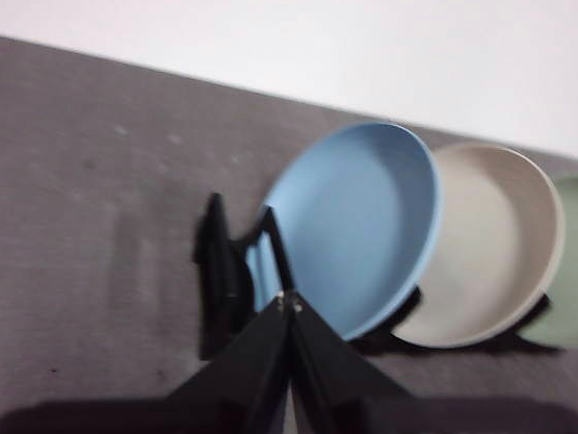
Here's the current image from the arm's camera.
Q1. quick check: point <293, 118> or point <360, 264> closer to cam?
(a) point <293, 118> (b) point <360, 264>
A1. b

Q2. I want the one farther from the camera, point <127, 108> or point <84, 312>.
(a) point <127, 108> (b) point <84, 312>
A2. a

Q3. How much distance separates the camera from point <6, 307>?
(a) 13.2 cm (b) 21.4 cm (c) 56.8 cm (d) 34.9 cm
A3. d

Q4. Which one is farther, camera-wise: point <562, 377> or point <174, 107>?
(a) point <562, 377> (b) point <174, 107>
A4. b

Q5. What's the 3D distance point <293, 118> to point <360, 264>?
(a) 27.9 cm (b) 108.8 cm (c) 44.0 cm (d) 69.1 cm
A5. c

